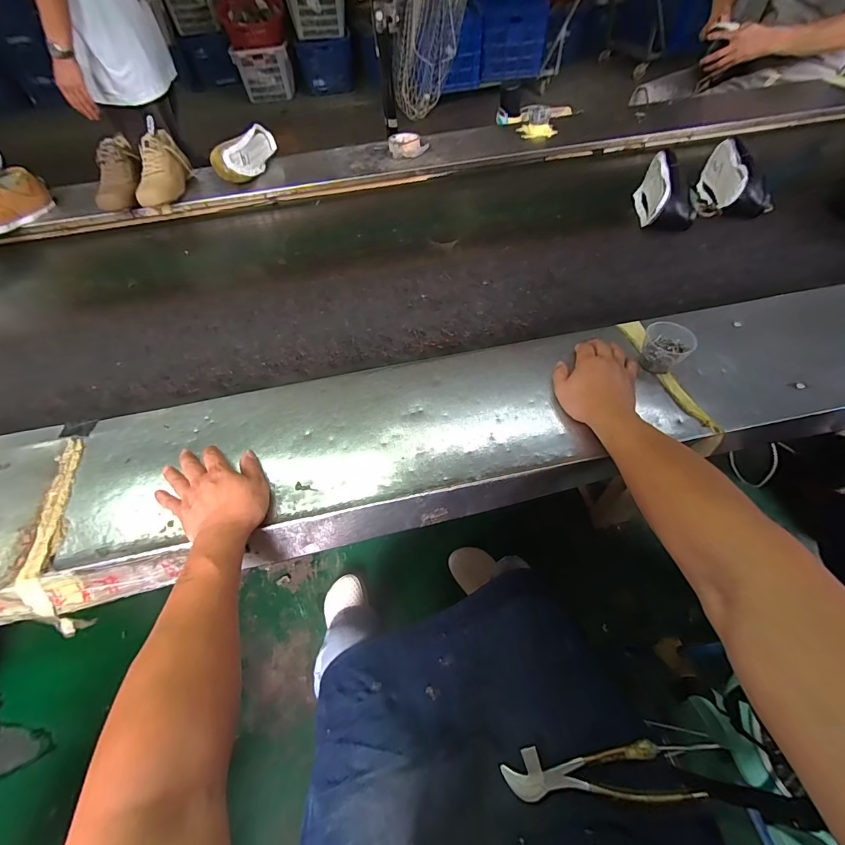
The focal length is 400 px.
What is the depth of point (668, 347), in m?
0.524
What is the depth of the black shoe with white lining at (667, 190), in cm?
84.9
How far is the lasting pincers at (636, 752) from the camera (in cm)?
41.8
